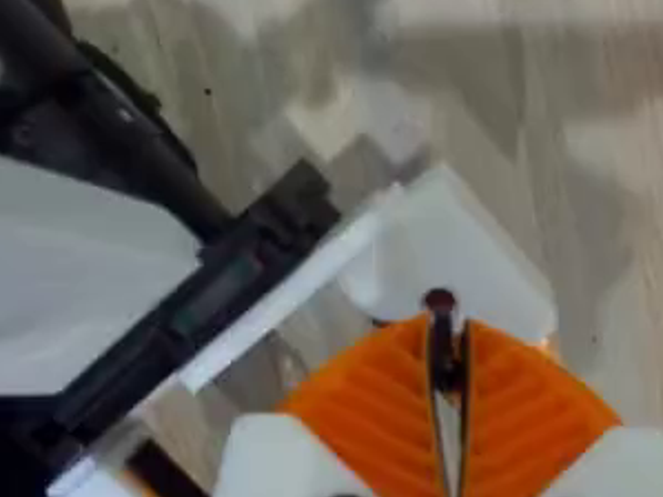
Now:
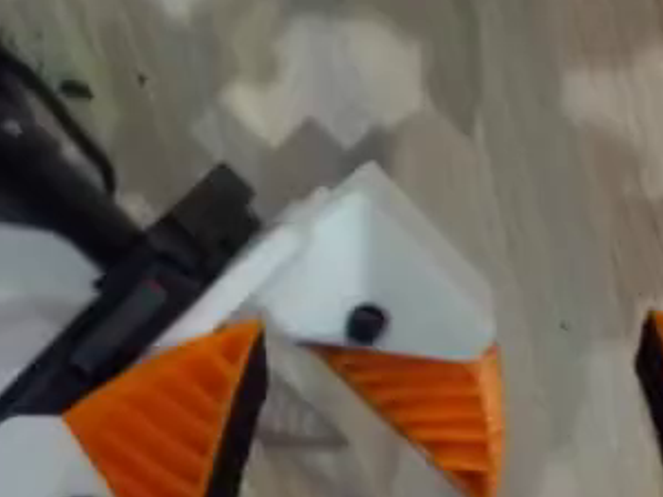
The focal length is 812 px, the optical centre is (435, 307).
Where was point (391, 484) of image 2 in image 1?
hidden
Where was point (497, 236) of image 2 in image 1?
[534, 252]
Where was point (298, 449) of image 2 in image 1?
hidden
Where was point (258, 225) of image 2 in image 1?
[339, 213]
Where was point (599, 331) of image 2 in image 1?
[627, 347]
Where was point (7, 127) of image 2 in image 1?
[121, 114]
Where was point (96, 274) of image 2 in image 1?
[197, 246]
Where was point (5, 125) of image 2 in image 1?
[119, 112]
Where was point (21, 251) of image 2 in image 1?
[137, 222]
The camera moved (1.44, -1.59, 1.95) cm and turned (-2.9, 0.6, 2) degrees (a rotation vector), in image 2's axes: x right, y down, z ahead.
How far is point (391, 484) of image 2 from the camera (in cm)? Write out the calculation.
Same point in image 1: hidden, so can't triangulate
Depth by eye ~ 42.7 cm
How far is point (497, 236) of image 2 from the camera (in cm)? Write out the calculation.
Same point in image 1: (534, 252)
Lens distortion: small
With the camera's turn undone = (534, 252) rotated by (2.9, -0.6, -2) degrees = (523, 207)
Disparity in y = 207 - 236 = -29 px
Pixels from centre = 207 - 307 = -100 px
Depth = (focal length * move down - pixels from centre * move ahead) / disparity = (812 * (-1.59) - (-100) * 1.95) / (-29) = (-1291.08 - (-195)) / (-29) = -1096.08 / (-29) = 37.8 cm
